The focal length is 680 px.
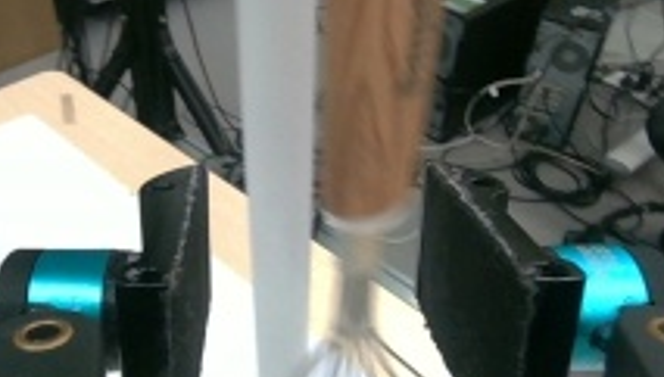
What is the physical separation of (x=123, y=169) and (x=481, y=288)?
0.606 meters

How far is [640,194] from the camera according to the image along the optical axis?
1725mm

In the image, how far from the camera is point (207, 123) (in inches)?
62.65

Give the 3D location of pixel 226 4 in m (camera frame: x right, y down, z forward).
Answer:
(-0.405, -0.692, 2.527)

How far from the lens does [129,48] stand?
4.979 feet

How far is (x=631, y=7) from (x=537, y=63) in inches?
41.54

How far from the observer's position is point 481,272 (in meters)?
0.088

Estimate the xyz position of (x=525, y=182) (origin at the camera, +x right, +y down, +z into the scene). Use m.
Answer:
(0.465, -0.015, 1.737)

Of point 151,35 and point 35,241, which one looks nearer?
point 35,241

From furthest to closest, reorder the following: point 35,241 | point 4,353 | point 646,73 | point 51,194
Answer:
1. point 646,73
2. point 51,194
3. point 35,241
4. point 4,353

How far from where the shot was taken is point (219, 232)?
1.900 feet

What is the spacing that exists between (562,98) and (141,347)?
1.781 metres

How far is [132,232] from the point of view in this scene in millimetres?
567

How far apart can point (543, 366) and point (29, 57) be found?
228.9 centimetres

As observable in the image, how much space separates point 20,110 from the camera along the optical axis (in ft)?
2.388

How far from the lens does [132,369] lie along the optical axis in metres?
0.074

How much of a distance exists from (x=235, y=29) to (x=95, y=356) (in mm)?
2385

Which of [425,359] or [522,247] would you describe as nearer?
[522,247]

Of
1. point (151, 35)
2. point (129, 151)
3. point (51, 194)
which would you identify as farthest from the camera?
point (151, 35)

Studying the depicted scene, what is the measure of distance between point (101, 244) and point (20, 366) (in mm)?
524

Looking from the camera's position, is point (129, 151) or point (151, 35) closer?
point (129, 151)

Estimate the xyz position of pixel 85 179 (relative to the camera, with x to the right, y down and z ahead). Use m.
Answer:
(-0.234, -0.009, 0.618)

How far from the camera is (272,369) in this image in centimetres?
22.9
